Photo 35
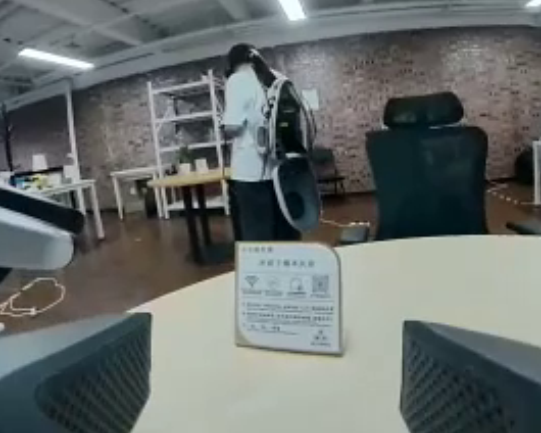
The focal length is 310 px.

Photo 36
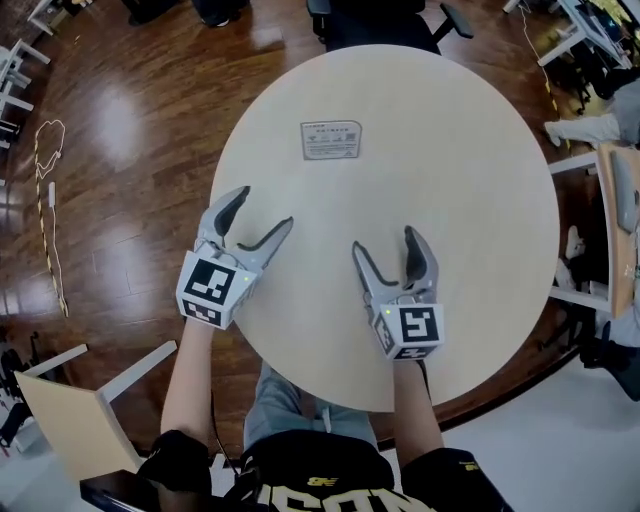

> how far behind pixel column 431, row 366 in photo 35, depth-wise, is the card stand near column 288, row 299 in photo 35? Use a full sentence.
The range offset of the card stand near column 288, row 299 in photo 35 beyond pixel column 431, row 366 in photo 35 is 0.8 feet.
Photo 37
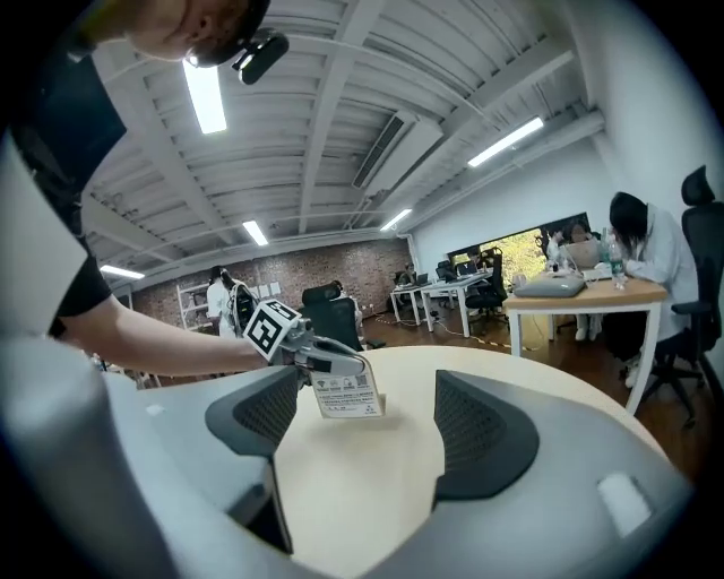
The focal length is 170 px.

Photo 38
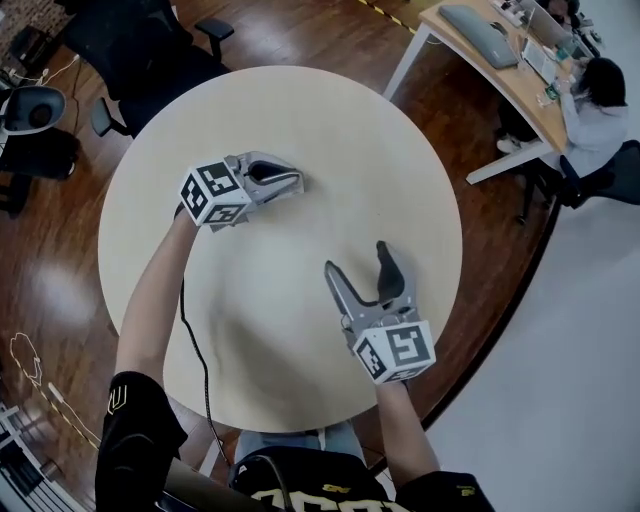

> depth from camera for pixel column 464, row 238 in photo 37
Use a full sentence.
Pixel column 464, row 238 in photo 37 has a depth from the camera of 12.2 feet.
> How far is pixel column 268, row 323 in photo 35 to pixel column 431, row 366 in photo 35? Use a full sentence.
A straight line from pixel column 268, row 323 in photo 35 to pixel column 431, row 366 in photo 35 would be 0.9 feet long.
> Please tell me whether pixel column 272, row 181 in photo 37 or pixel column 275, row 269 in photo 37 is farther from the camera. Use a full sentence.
Between pixel column 272, row 181 in photo 37 and pixel column 275, row 269 in photo 37, the more distant from the lens is pixel column 275, row 269 in photo 37.
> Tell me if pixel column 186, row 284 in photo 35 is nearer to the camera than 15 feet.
yes
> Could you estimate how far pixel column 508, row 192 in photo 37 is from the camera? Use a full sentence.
Seen from the camera, pixel column 508, row 192 in photo 37 lies at a depth of 8.1 feet.
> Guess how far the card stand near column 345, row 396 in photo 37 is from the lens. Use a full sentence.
The card stand near column 345, row 396 in photo 37 lies at roughly 0.9 feet from the camera.
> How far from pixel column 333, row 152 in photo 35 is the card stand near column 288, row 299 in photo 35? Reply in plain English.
Straight-line distance, the card stand near column 288, row 299 in photo 35 to pixel column 333, row 152 in photo 35: 13.1 feet.
